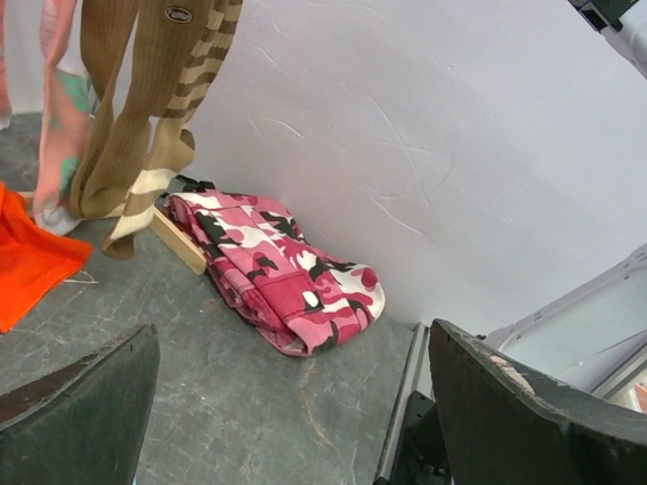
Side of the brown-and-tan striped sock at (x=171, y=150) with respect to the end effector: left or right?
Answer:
That's left.
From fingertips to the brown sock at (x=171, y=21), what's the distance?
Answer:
It measures 332 millimeters.
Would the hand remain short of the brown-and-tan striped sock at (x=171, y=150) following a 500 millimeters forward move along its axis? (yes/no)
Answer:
No.
